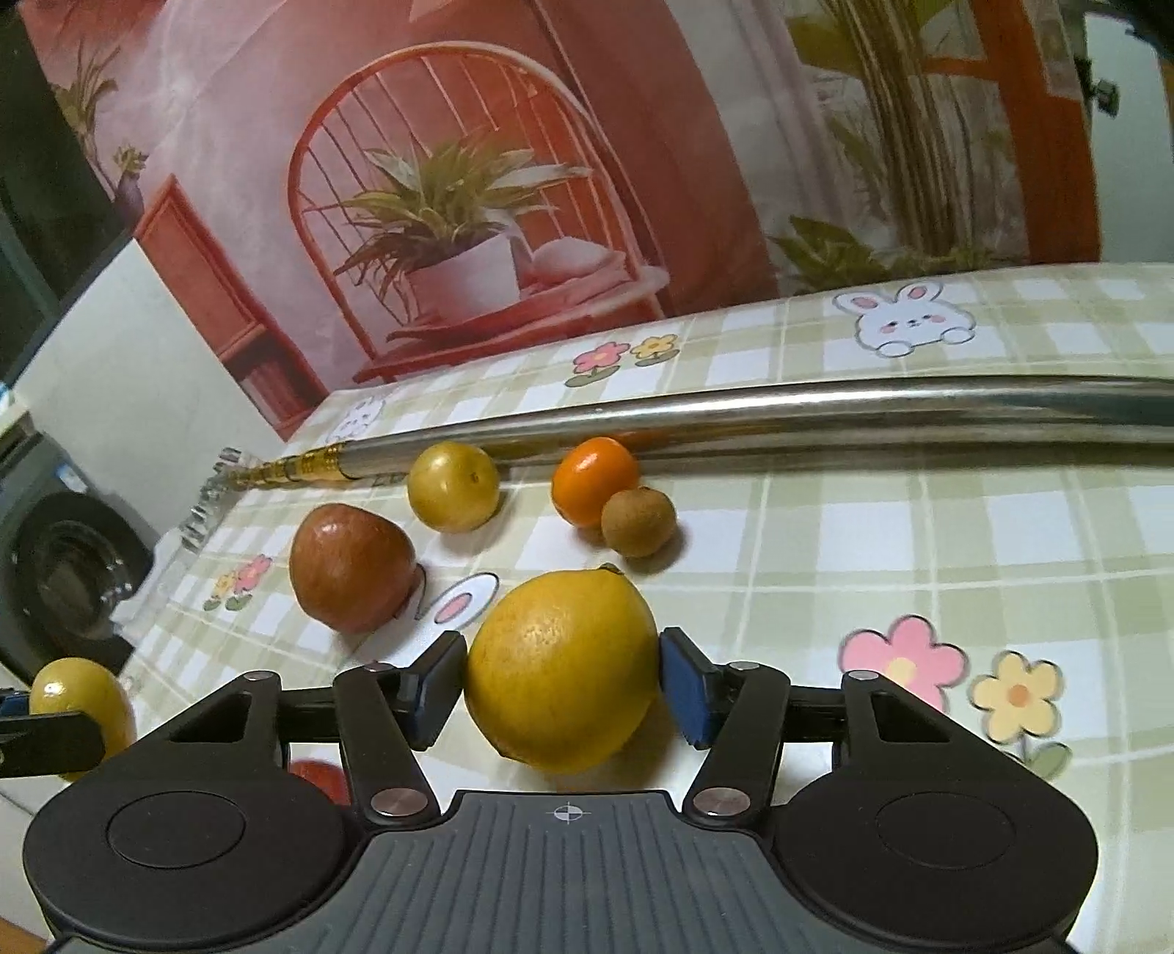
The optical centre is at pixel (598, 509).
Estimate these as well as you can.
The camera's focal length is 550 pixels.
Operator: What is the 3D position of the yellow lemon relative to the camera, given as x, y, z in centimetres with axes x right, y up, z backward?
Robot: [0.0, -3.3, -11.5]
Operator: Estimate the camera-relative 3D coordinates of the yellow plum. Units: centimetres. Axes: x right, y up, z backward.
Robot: [-5.2, 1.4, -25.8]
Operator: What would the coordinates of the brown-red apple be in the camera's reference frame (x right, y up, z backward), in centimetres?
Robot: [-9.4, -2.4, -23.0]
